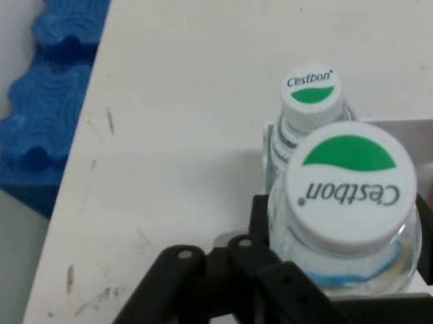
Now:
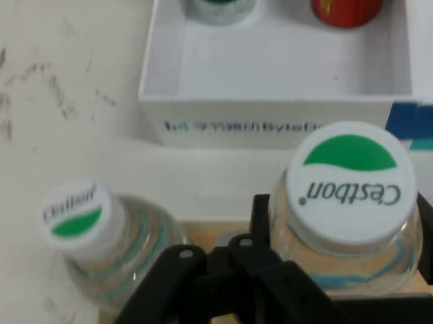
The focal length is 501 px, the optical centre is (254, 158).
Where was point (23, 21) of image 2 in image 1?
[91, 229]
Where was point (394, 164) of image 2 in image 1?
moved
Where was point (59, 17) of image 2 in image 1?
[130, 225]
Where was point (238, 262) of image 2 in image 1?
on the gripper
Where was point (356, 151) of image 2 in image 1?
moved
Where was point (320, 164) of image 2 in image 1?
moved
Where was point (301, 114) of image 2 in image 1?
out of view
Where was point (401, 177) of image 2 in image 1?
moved
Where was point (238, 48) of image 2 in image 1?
hidden
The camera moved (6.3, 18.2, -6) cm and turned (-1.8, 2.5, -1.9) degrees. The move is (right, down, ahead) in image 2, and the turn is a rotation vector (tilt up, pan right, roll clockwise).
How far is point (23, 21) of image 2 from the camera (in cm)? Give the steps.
Same point in image 1: (91, 229)
Lens distortion: small
With the camera's turn undone = (91, 229) rotated by (1.8, -2.5, 1.9) degrees = (65, 208)
Parallax in y = 208 − 21 = 187 px
Pixels from centre = 208 − 158 = 50 px
Depth = (focal length × move down − pixels from centre × move ahead) / parallax = (501 × 18.2 − 50 × (-6)) / 187 = (9118.2 − (-300)) / 187 = 9418.2 / 187 = 50.4 cm
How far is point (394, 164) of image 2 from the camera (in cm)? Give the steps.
Same point in image 1: it moved, so can't triangulate
Depth ≈ 14.8 cm
